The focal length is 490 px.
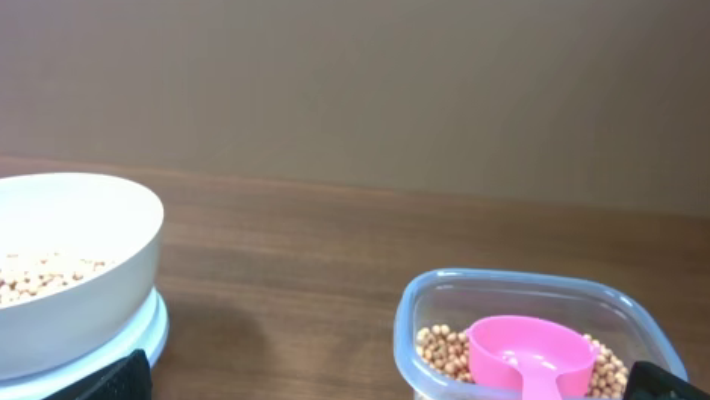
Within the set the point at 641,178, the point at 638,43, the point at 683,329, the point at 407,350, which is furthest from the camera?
the point at 641,178

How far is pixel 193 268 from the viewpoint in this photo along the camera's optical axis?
0.46m

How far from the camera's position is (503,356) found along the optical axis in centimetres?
31.1

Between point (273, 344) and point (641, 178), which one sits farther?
point (641, 178)

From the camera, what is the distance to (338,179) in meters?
0.64

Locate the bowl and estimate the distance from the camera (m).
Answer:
(47, 329), 0.260 m

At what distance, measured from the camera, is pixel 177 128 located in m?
0.64

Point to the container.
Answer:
[432,388]

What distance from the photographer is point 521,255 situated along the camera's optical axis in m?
0.50

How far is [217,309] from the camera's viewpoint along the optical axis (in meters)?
0.41

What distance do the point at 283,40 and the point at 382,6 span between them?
0.394 ft

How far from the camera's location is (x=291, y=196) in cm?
60.5

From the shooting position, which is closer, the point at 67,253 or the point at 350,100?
the point at 67,253

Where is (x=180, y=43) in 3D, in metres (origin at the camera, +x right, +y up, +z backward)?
(-0.204, 0.184, -0.592)

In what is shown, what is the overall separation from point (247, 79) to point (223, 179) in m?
0.13

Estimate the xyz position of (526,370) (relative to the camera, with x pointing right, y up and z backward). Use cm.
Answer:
(9.0, -9.0, -25.1)

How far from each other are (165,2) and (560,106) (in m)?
0.47

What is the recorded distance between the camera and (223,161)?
0.65 meters

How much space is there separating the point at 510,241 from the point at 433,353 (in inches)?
9.75
